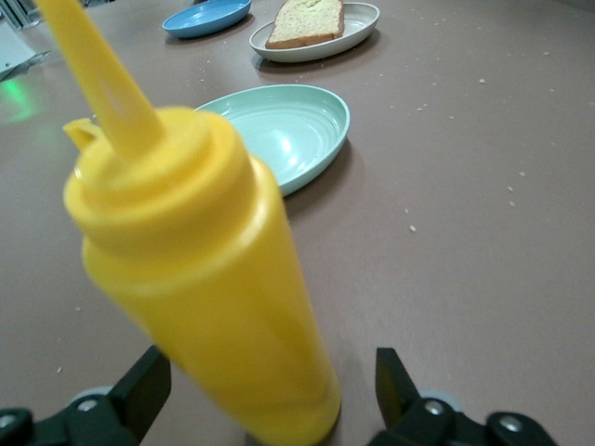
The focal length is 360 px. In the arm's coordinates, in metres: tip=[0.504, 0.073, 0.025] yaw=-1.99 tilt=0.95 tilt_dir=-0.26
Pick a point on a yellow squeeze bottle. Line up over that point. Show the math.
Yellow squeeze bottle: at (178, 213)
Spot straight below the gripper: (292, 384)
Error right in the picture ≈ 0.014 m, after correcting for the viewing angle (in raw pixels, the point is left of the landing spot)
Error up in the picture ≈ -0.031 m, after correcting for the viewing angle (in raw pixels, the point is above the landing spot)
Picture right, in the arm's axes = (cos(yaw), sin(yaw)) = (cos(-1.99), sin(-1.99)) = (-0.407, -0.913)
Picture up, in the arm's axes = (-sin(yaw), cos(yaw)) = (0.913, -0.407)
Move = error right * picture right + error up * picture up = 0.014 * (-0.407, -0.913) + (-0.031) * (0.913, -0.407) = (-0.034, 0.000) m
Goal = tip + move = (0.504, 0.073) + (-0.034, 0.000) = (0.470, 0.073) m
Distance to move = sqrt((-0.034)^2 + 0.000^2) = 0.034 m
Lined up before moving (within 0.02 m)? 0.034 >= 0.02, so no
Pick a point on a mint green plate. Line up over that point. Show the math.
Mint green plate: at (294, 125)
Spot straight below the gripper: (292, 384)
Error right in the picture ≈ 0.003 m
Error up in the picture ≈ 0.258 m
Picture right, in the arm's axes = (cos(yaw), sin(yaw)) = (cos(-1.99), sin(-1.99)) = (-0.407, -0.913)
Picture up, in the arm's axes = (-sin(yaw), cos(yaw)) = (0.913, -0.407)
Move = error right * picture right + error up * picture up = 0.003 * (-0.407, -0.913) + 0.258 * (0.913, -0.407) = (0.234, -0.108) m
Goal = tip + move = (0.504, 0.073) + (0.234, -0.108) = (0.738, -0.035) m
Distance to move = sqrt(0.234^2 + (-0.108)^2) = 0.258 m
Lined up before moving (within 0.02 m)? 0.258 >= 0.02, so no
